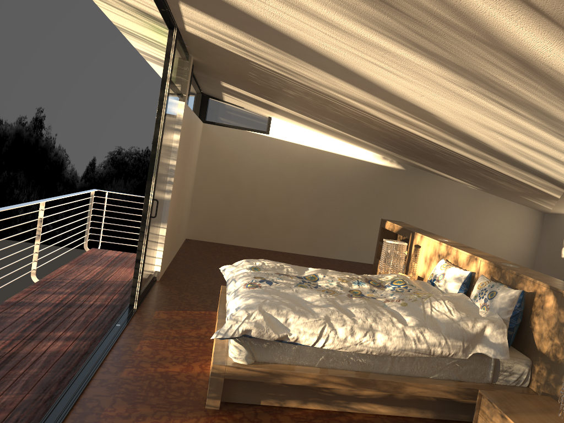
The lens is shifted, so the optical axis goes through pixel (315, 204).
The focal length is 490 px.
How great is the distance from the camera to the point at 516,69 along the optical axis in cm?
259

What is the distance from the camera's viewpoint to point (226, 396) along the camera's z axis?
2920mm

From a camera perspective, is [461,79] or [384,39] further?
[461,79]

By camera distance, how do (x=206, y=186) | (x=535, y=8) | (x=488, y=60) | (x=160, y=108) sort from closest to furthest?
(x=535, y=8), (x=488, y=60), (x=160, y=108), (x=206, y=186)

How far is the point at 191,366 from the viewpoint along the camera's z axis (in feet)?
11.0

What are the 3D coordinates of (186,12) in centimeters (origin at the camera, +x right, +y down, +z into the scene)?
(-96, -141, 360)

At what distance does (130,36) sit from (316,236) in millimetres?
4570

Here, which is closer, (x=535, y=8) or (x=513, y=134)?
(x=535, y=8)

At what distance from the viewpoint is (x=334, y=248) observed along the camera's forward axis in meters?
8.72

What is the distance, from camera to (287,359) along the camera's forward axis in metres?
2.97

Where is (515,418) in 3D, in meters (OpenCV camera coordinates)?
(1.06, 1.13, 2.58)

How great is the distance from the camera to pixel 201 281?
5.64 m

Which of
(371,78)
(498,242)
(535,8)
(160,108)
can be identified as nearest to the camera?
(535,8)

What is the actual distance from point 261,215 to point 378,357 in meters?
5.61

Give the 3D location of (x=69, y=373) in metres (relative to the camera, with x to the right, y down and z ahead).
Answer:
(-1.50, 1.03, 2.96)

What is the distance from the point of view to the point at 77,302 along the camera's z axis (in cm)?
423

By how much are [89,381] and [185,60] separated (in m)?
3.33

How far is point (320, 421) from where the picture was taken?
114 inches

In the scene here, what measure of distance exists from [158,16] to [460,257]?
11.0ft

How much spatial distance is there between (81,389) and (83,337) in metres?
0.80

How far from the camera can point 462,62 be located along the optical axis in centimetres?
274

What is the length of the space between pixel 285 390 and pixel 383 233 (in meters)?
4.16

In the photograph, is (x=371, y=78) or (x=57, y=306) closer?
(x=371, y=78)
